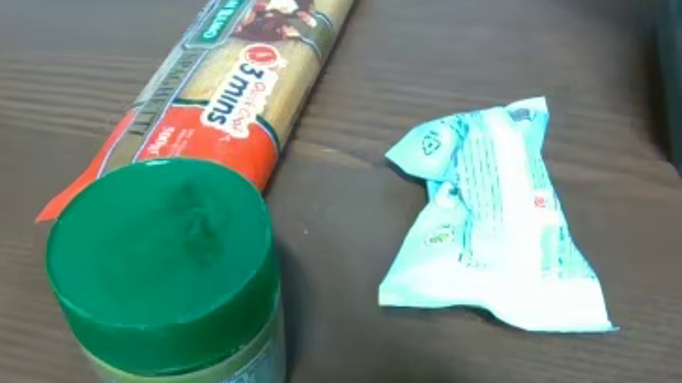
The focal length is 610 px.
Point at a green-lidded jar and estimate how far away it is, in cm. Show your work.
Pixel: (161, 243)
Endpoints: (70, 321), (279, 288)
Size in pixels = sqrt((279 - 70)^2 + (321 - 288)^2) = 212 px
Real size ≈ 5.9 cm
Distance = focal length * real size / size in pixels = 610 * 5.9 / 212 = 17.0 cm
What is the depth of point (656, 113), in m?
0.321
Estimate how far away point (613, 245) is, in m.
0.267
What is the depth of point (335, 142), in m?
0.320
